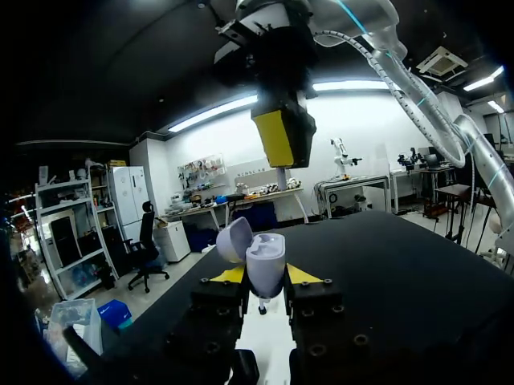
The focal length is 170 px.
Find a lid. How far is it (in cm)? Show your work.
Pixel: (234, 238)
Edge pixels: (219, 233), (250, 244)
Size in pixels = √((250 - 219)² + (244 - 233)²) = 33 px
Physical size ≈ 2.2 cm
Distance = focal length × physical size / size in pixels = 170 × 2.2 / 33 = 11.3 cm
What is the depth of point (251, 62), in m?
0.106
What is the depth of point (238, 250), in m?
0.101
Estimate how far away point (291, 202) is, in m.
3.047
